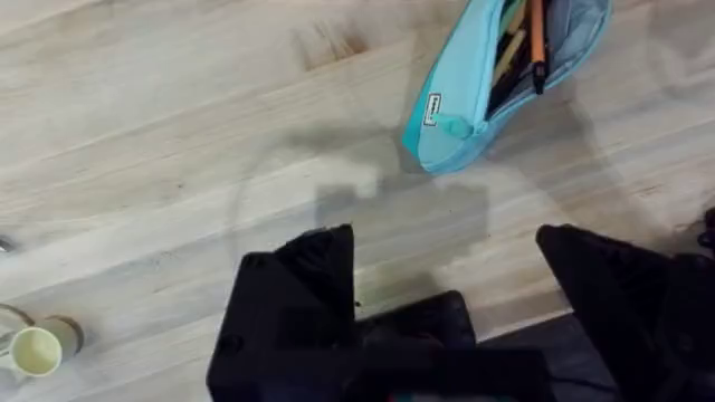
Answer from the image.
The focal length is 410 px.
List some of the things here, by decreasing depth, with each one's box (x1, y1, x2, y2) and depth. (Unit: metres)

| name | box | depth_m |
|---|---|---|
| yellow mug | [0, 317, 82, 377] | 0.452 |
| light blue pencil case | [402, 0, 612, 174] | 0.391 |
| orange pen | [530, 0, 547, 95] | 0.388 |

